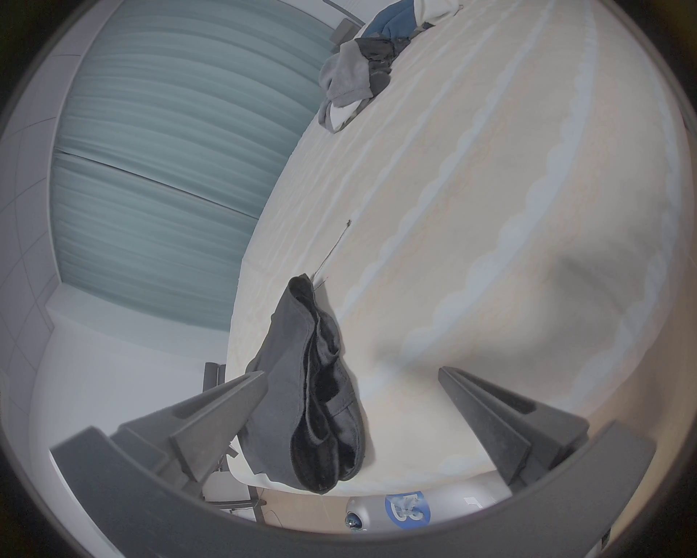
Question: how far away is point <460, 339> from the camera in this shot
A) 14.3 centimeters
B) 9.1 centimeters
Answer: B)

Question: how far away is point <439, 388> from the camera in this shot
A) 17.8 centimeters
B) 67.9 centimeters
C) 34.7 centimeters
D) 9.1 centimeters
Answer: D)

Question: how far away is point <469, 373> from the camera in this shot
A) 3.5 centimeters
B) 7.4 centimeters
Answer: B)

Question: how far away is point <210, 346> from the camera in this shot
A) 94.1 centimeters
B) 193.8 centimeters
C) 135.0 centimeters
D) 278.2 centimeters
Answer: B)

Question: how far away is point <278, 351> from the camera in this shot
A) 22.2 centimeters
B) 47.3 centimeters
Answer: A)

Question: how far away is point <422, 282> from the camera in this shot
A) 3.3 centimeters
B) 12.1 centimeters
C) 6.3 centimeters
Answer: B)

